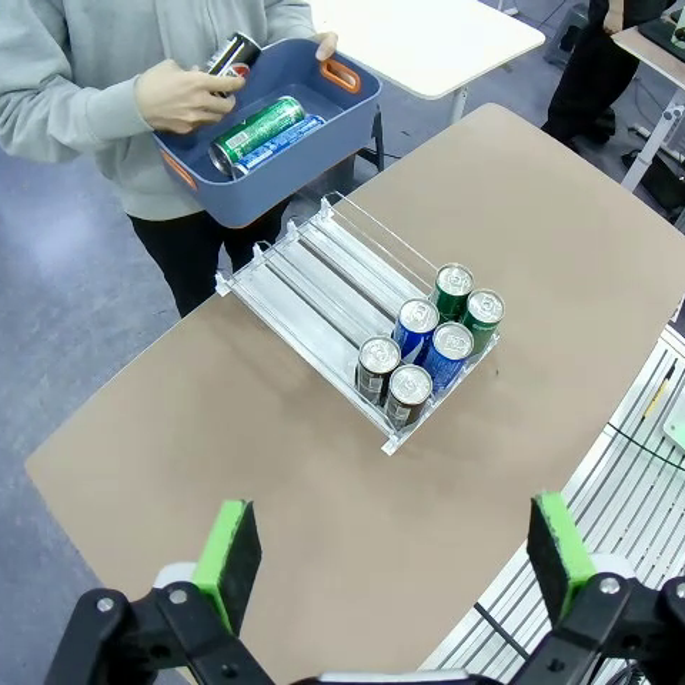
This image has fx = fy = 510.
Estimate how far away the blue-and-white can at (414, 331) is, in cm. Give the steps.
Physical span ≈ 4.8 cm
Edges: (395, 325), (431, 337)
Span in pixels = √((431 − 395)² + (337 − 325)²) = 38 px
Depth = focal length × physical span ÷ span in pixels = 510 × 4.8 ÷ 38 = 64.4 cm
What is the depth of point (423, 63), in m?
1.14
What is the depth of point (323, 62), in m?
0.66
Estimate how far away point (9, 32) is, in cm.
42.4
